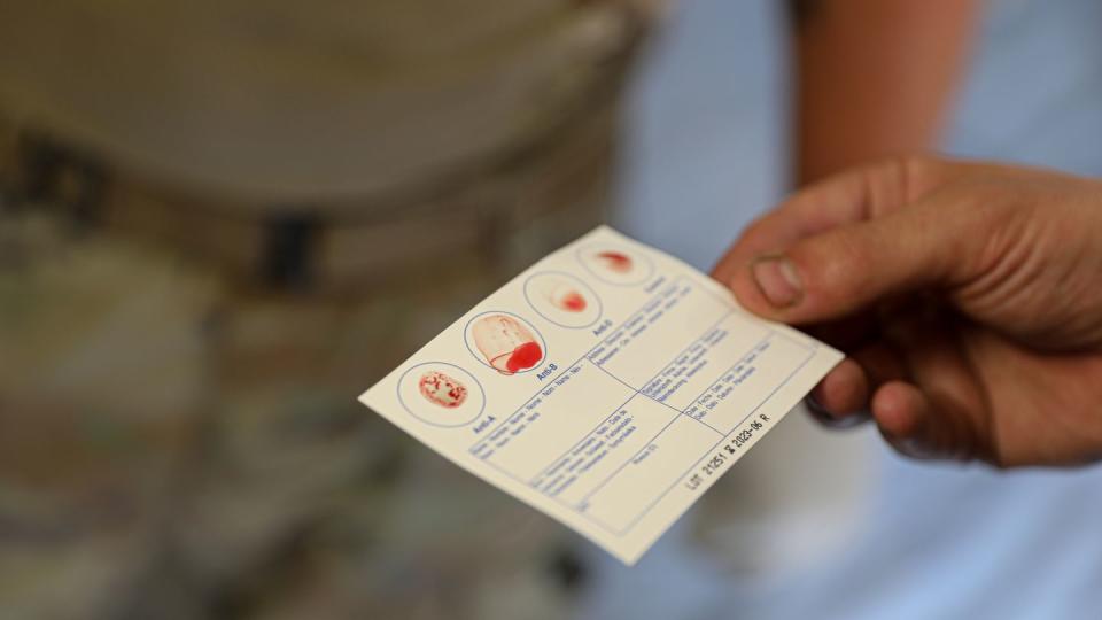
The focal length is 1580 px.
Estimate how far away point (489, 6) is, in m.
0.548
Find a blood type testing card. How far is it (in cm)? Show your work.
Position in the image: (602, 388)
Opposite edges: (364, 402), (839, 357)
Span in the image = √((839 − 364)² + (402 − 357)²) = 477 px
True span ≈ 11.3 cm
Depth = focal length × true span / span in the image = 1580 × 11.3 / 477 = 37.4 cm
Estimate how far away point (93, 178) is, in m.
0.541
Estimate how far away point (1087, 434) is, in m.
0.502
